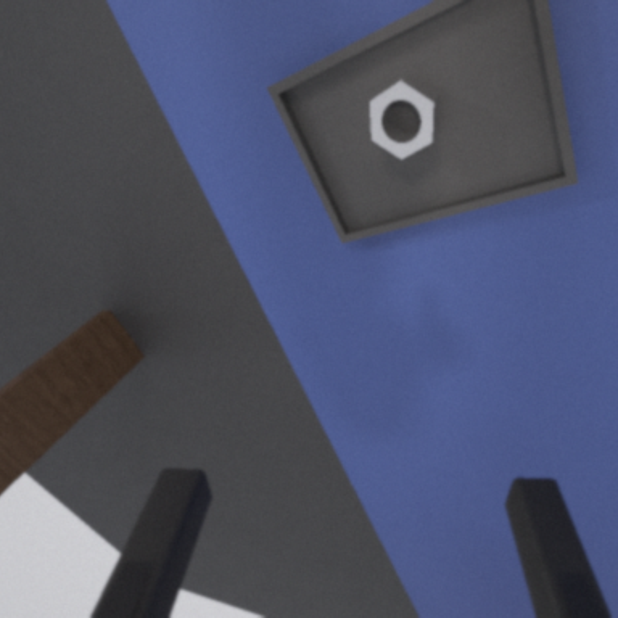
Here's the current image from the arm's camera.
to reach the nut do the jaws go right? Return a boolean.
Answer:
true
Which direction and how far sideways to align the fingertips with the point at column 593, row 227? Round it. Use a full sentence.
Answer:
The sideways correction needed to align the end effector with the point at column 593, row 227 is 15 cm to the right.
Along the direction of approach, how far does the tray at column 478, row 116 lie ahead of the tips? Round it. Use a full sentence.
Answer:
Moving straight along its axis, the tool tip reaches the level of the tray after 22 cm.
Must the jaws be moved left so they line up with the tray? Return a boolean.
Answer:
false
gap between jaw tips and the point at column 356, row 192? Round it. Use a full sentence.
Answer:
Distance from the claw tips to the point at column 356, row 192 is estimated at 25 cm.
